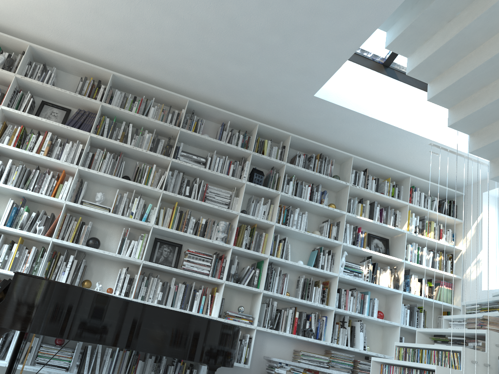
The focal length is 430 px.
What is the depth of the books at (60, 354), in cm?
390.3
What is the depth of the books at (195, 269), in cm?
450.6
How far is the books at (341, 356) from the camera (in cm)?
474.9
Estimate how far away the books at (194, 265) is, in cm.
452.4
